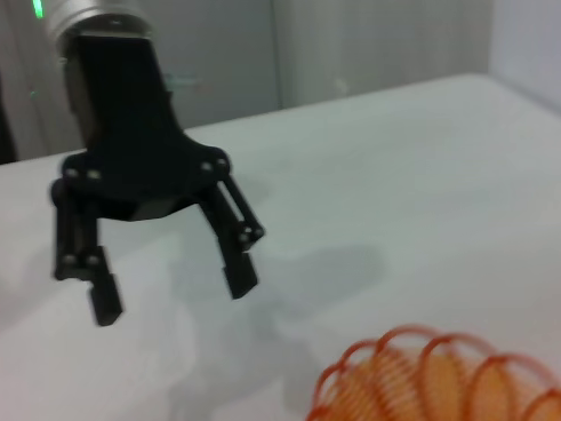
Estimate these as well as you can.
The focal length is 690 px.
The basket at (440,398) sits 0.361 m from the camera.
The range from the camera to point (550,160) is 0.637 m.
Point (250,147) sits 0.702 m from the camera.
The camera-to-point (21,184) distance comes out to 0.662 m.
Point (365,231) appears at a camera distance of 0.556 m.
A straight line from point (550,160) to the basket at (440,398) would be 0.351 m long.
